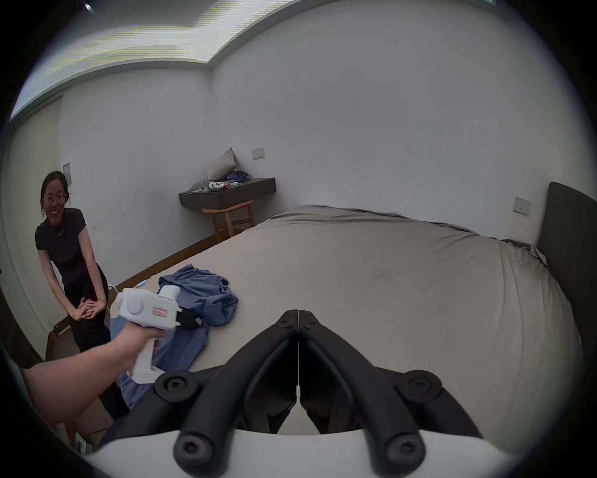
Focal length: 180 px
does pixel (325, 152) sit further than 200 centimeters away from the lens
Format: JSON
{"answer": false}
